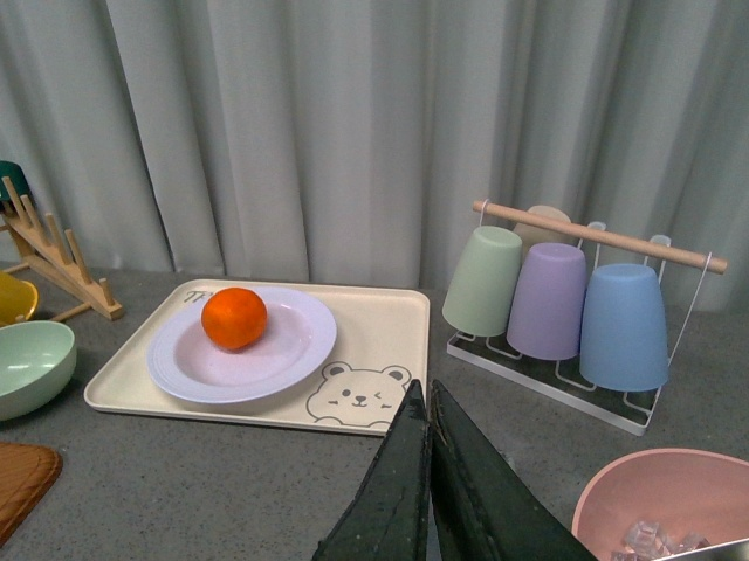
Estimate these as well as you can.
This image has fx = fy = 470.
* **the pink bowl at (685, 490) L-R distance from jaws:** Right by 21.3 cm
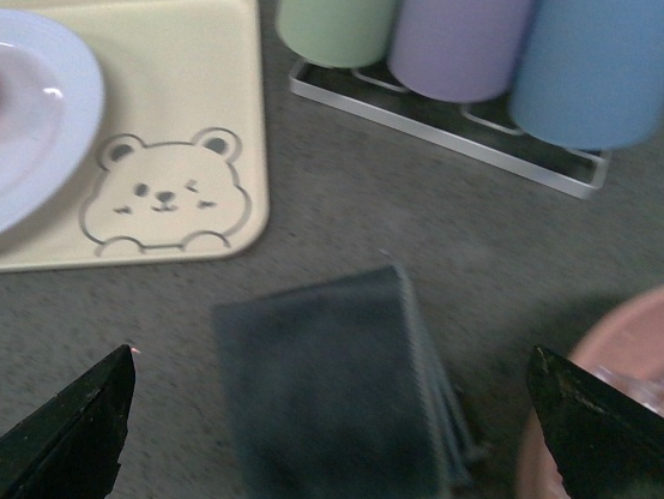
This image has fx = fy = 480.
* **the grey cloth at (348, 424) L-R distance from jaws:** Right by 2.7 cm
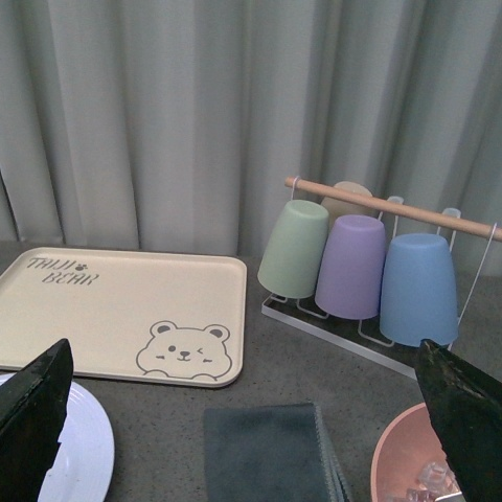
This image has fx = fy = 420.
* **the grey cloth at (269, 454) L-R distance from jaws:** Right by 5.4 cm
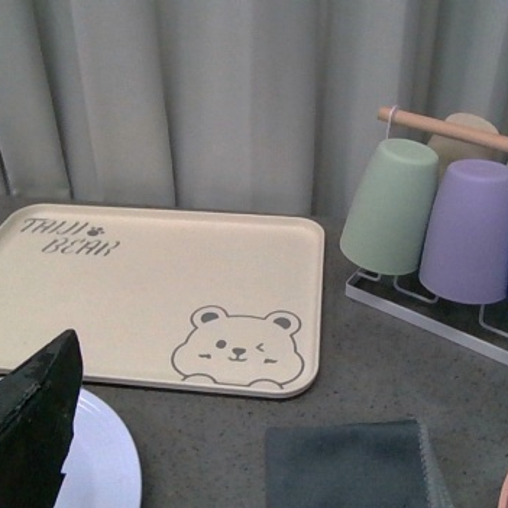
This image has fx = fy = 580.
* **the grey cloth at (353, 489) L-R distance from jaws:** Right by 5.4 cm
